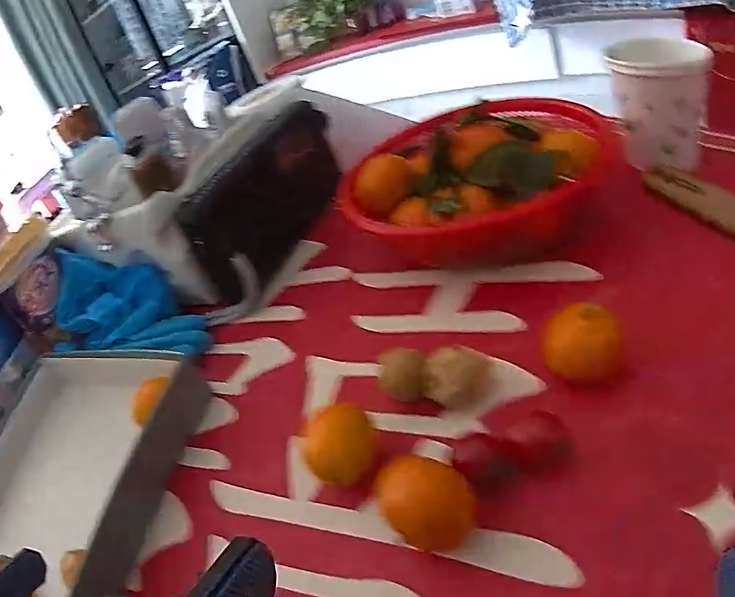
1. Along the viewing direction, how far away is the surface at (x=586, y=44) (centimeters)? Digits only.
135.2
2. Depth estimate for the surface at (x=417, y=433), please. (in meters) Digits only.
0.237
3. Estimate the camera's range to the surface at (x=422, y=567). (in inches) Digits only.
7.4
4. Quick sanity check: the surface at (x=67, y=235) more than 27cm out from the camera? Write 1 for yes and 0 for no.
1
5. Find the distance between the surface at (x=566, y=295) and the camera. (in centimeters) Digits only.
26.5
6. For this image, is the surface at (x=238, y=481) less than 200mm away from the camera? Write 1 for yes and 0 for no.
0
